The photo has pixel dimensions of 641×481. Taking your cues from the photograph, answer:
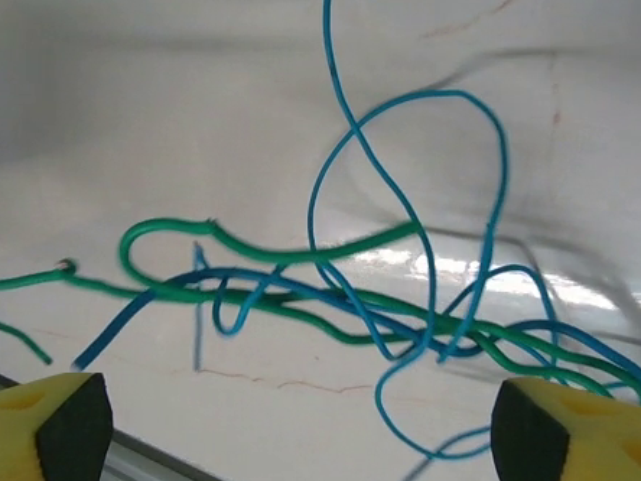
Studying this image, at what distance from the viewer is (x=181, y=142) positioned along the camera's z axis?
0.228 m

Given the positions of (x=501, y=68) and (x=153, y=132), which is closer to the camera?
(x=501, y=68)

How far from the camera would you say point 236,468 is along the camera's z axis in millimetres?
293

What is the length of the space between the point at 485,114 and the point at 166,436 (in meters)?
0.246

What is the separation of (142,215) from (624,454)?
0.733 ft

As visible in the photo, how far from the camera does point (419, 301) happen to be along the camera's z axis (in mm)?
201

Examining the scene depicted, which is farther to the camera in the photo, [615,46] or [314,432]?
[314,432]

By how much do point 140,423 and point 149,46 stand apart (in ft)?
0.696

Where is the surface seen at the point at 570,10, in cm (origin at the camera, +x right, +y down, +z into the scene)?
(6.4, -5.9, 14.4)

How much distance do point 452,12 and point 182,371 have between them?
0.211m

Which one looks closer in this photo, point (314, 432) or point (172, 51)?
point (172, 51)

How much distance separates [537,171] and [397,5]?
0.208 ft

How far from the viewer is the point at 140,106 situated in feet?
0.762

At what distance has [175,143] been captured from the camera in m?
0.230

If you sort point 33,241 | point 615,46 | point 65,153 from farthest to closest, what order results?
point 33,241, point 65,153, point 615,46

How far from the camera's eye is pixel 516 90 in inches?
6.24

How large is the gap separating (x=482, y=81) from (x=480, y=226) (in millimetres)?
45

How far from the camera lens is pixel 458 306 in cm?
19.4

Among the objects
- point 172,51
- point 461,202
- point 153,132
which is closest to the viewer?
point 461,202

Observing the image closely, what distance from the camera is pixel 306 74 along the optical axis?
0.188m

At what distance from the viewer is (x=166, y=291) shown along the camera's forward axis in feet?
0.865

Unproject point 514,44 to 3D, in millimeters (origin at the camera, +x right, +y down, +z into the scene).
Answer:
(53, -54, 154)

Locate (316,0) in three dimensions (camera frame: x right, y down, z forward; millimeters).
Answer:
(-1, -77, 176)
